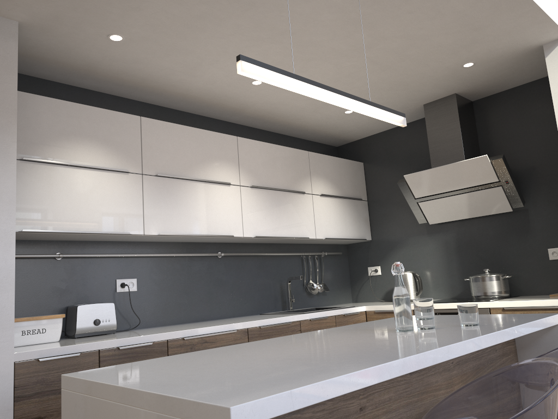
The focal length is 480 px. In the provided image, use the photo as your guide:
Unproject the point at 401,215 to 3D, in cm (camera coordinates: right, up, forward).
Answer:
(116, -6, 457)

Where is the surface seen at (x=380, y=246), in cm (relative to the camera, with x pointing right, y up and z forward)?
(99, -36, 472)

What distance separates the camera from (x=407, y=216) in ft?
14.8

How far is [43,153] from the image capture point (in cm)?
274

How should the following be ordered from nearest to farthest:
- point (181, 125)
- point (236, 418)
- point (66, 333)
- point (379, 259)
1. point (236, 418)
2. point (66, 333)
3. point (181, 125)
4. point (379, 259)

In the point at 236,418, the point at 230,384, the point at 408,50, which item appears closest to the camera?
the point at 236,418

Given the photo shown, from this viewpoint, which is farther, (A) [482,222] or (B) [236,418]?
(A) [482,222]

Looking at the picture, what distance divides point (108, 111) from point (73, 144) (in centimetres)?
33

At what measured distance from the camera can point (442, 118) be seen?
157 inches

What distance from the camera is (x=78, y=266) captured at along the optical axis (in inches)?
121

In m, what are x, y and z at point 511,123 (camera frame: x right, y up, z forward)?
(1.87, 0.69, 3.89)

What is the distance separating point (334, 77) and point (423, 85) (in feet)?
2.52

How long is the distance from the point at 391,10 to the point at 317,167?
6.28 feet

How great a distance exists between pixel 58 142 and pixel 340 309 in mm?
2384

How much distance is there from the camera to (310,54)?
307cm

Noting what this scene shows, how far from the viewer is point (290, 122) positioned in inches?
170

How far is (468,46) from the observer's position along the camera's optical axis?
313 cm

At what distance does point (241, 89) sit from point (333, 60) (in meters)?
0.73

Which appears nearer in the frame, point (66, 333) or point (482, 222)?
point (66, 333)

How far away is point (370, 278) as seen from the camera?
4.78m

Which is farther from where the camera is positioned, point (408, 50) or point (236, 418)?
point (408, 50)

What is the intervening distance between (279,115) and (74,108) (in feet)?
5.68

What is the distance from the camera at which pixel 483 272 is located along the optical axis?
3983 millimetres
